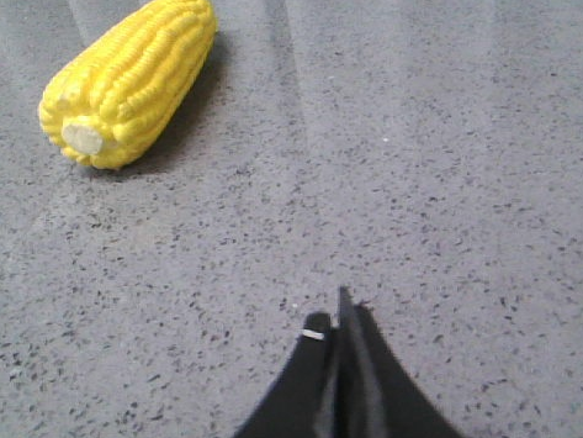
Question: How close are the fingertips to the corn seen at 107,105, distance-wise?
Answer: approx 7 in

